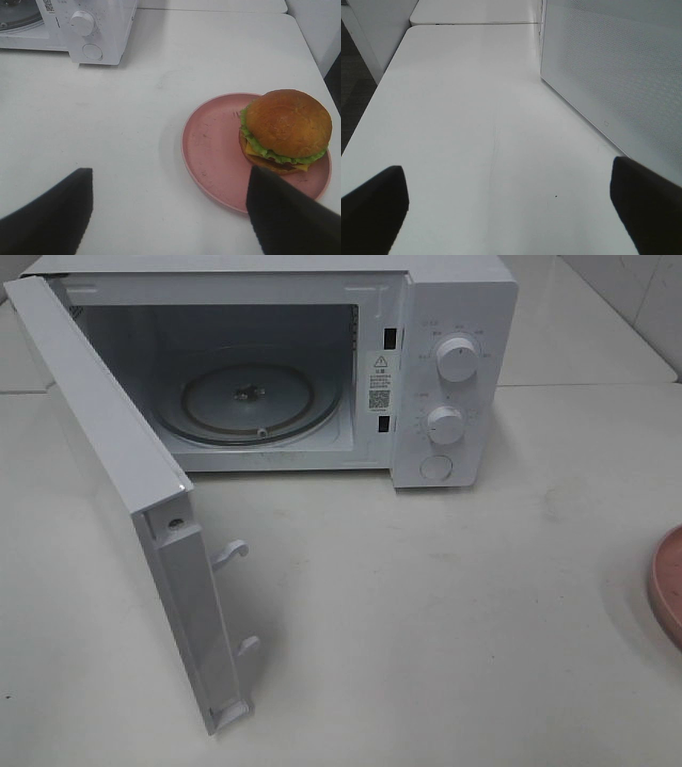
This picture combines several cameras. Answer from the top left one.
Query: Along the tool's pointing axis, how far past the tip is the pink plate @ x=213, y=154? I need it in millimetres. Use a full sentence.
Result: The approach depth from the fingertips to the pink plate @ x=213, y=154 is about 252 millimetres.
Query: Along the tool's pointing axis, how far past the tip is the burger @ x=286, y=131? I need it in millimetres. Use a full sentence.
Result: The approach depth from the fingertips to the burger @ x=286, y=131 is about 198 millimetres.
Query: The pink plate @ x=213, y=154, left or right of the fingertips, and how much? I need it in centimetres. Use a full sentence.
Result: The lateral offset of the pink plate @ x=213, y=154 from the gripper fingertips is 7.0 centimetres to the right.
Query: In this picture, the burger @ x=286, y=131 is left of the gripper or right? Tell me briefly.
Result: The burger @ x=286, y=131 is positioned to the gripper's right.
